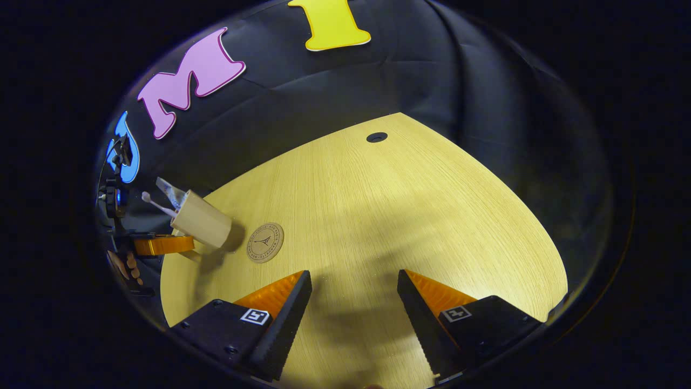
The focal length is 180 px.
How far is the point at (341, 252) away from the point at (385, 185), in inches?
5.6 in

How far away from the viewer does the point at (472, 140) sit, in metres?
0.400 m

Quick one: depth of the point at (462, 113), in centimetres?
38.2 cm

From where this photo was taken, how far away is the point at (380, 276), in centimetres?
18.6 cm

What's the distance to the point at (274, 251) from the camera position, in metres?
0.261 m

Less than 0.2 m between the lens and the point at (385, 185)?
no

